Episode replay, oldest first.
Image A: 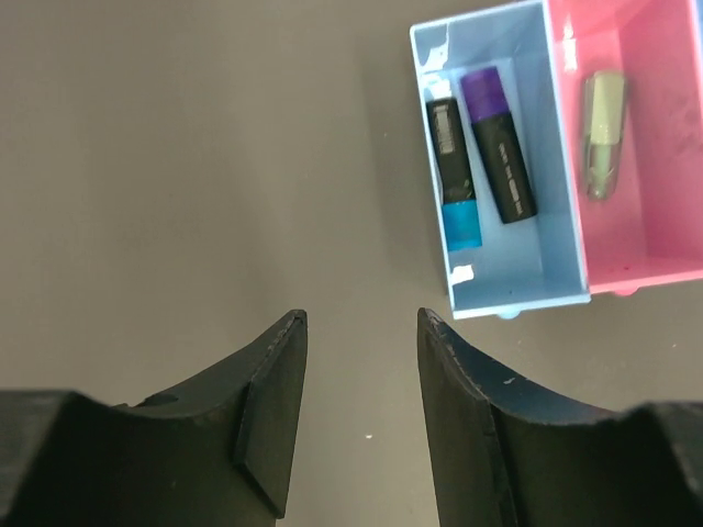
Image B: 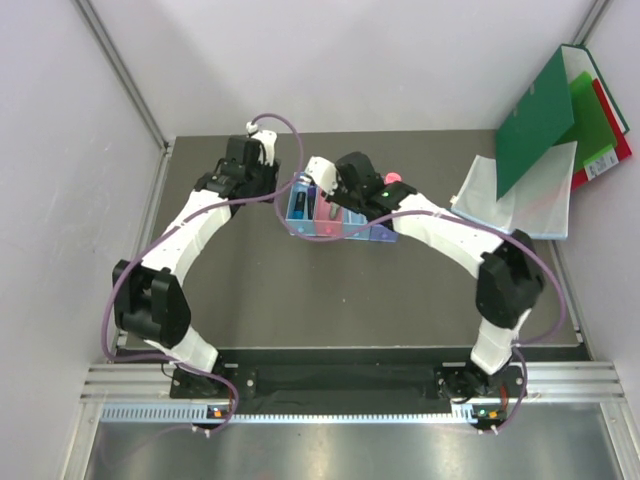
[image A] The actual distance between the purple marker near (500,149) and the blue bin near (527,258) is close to 0.079 metres.
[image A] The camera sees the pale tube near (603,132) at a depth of 0.283 metres.
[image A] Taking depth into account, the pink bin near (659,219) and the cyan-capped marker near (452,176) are 0.137 metres apart.
